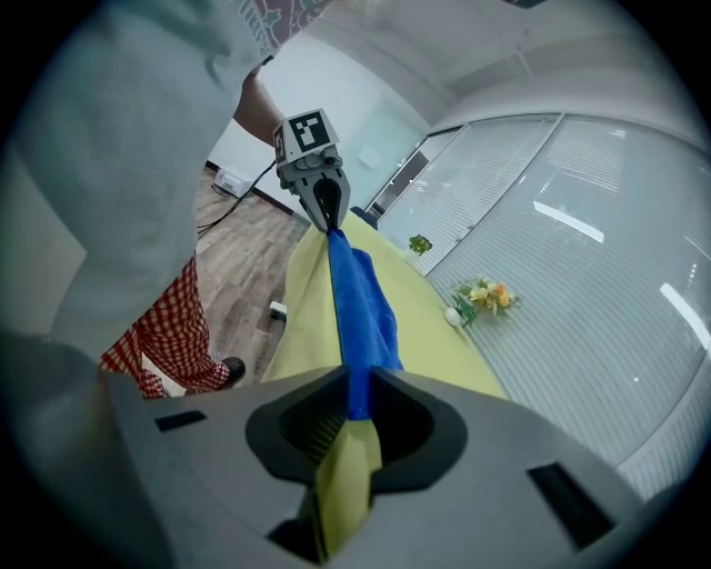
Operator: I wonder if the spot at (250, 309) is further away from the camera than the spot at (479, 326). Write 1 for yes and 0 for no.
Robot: 1
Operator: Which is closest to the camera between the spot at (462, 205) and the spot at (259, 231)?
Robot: spot at (462, 205)
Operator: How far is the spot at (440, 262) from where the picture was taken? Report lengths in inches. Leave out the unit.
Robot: 33.7
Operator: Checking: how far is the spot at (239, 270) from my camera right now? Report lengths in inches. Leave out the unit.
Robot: 41.3
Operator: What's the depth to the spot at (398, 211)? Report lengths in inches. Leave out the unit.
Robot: 59.7
